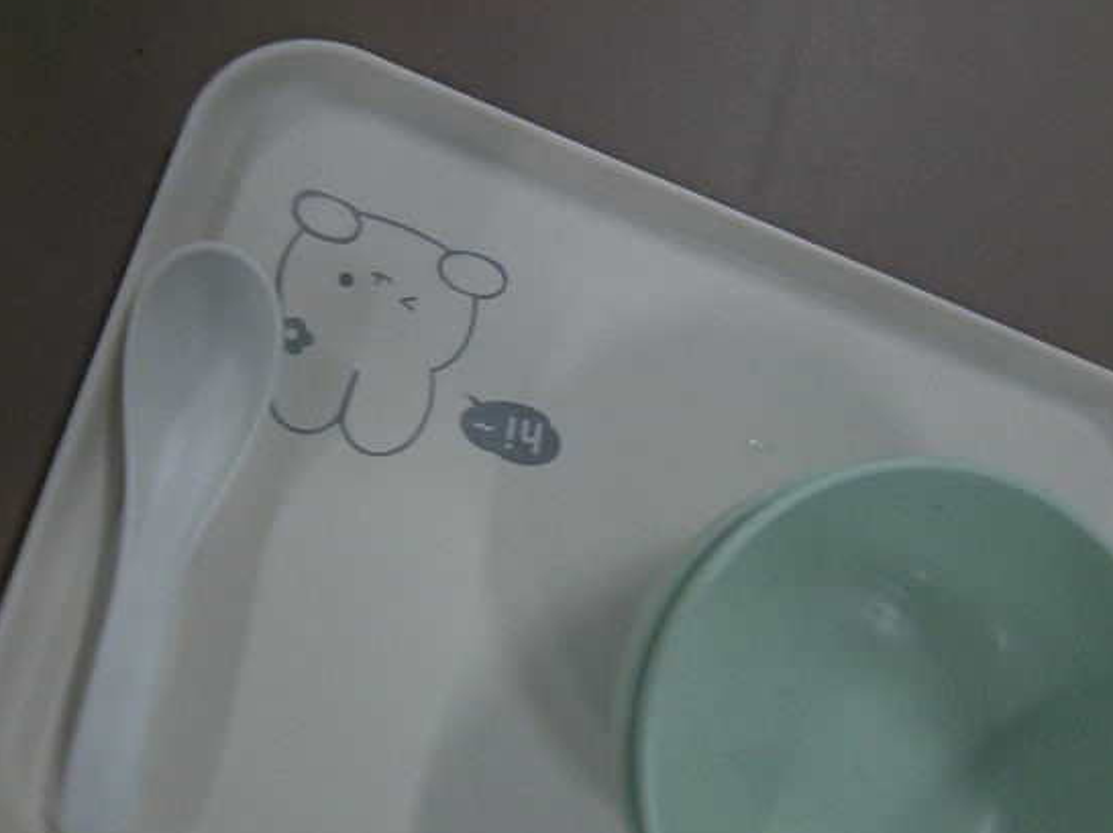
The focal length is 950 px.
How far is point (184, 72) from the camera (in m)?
0.248
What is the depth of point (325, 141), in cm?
25.3
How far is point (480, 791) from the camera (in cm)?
25.2
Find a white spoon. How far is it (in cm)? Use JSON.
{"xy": [204, 341], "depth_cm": 23.3}
